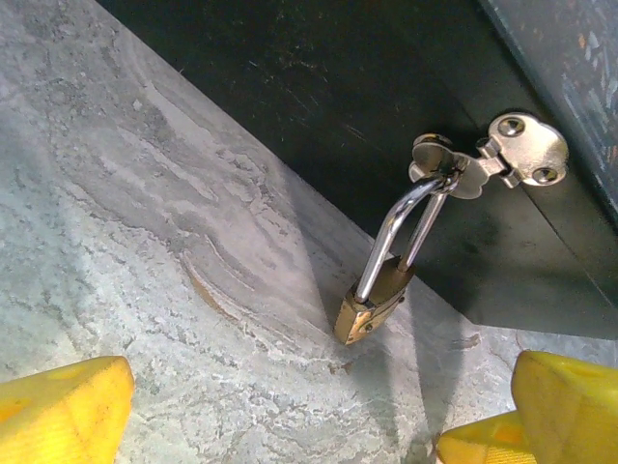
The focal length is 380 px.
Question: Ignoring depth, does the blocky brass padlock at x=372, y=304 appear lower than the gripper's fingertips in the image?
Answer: No.

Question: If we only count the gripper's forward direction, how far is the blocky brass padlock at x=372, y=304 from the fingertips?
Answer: 1.3 inches.

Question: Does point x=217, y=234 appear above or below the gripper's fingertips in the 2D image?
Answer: Above.

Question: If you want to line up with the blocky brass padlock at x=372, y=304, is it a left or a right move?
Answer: Right.

